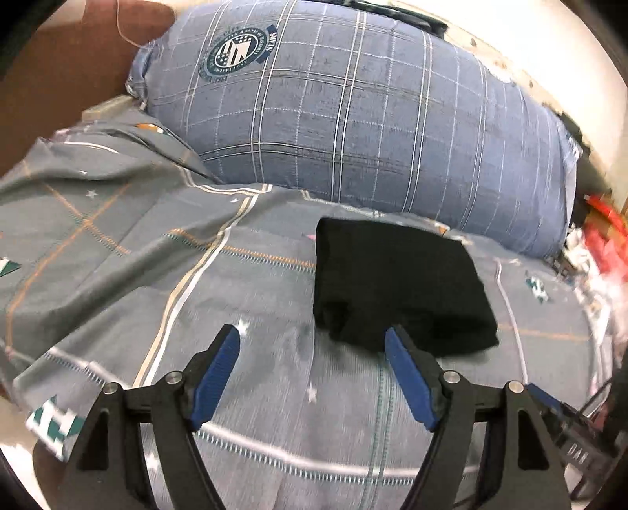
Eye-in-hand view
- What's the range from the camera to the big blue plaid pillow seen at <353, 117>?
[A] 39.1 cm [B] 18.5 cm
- [A] 39.1 cm
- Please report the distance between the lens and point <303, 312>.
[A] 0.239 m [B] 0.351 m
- [A] 0.239 m
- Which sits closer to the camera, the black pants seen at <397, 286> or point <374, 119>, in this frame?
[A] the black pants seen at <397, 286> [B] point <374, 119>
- [A] the black pants seen at <397, 286>
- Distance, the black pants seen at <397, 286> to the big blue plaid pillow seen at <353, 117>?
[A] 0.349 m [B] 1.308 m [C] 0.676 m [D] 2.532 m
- [A] 0.349 m
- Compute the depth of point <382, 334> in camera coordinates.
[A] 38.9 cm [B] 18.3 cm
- [B] 18.3 cm
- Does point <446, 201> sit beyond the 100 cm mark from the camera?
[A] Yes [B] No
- [B] No
